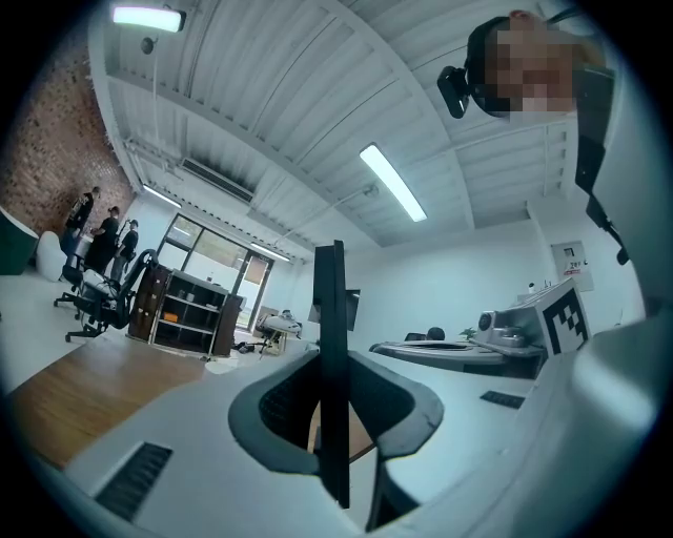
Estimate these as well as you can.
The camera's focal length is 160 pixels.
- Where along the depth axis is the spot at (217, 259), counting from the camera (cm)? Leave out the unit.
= 408.9
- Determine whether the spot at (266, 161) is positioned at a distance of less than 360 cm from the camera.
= yes
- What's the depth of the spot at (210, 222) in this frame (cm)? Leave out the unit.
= 372.8
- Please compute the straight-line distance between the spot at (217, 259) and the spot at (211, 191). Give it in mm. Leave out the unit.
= 2526
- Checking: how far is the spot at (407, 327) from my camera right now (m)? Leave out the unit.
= 2.193
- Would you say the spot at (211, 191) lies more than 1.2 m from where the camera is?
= yes
